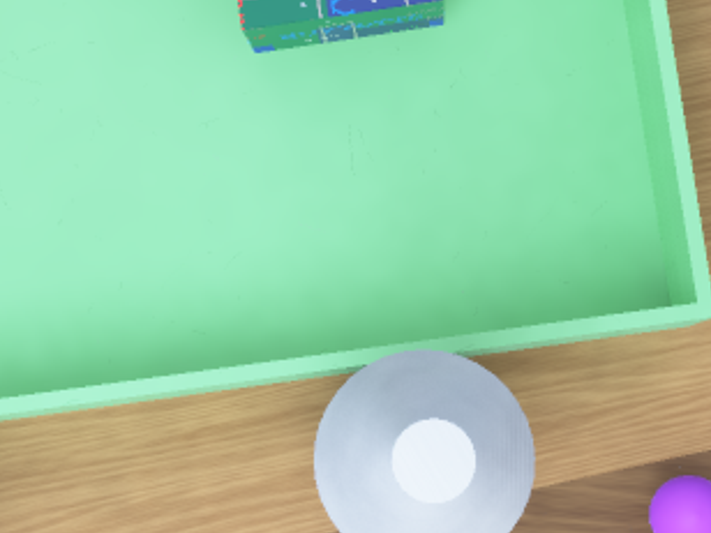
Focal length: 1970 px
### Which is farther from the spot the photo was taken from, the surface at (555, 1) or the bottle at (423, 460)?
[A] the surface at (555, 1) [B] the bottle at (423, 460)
A

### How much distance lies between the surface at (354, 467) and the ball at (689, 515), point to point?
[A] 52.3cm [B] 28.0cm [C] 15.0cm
B

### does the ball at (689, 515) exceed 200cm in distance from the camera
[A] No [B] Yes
A

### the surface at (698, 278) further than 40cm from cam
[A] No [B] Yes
B

